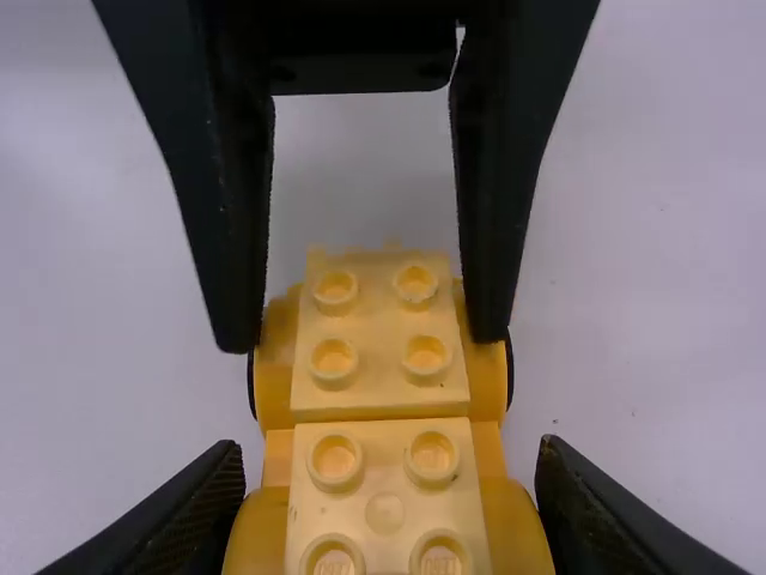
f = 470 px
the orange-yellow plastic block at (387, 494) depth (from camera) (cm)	7.6
